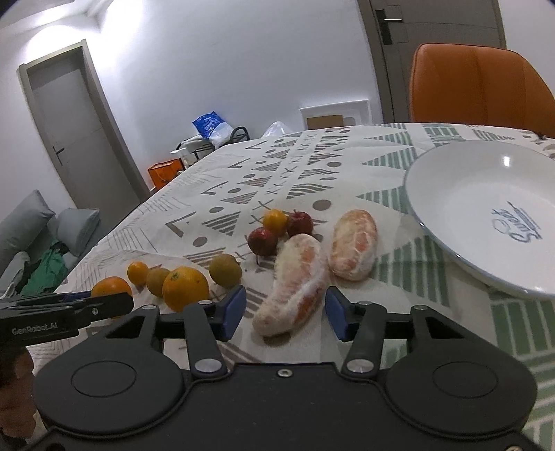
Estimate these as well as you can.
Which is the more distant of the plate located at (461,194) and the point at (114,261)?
I think the point at (114,261).

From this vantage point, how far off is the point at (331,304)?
Somewhere near 113 mm.

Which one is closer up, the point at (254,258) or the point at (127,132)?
That's the point at (254,258).

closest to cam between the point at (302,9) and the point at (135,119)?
The point at (302,9) is closest.

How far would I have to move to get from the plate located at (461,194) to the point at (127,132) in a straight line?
Straight line: 2923 mm.

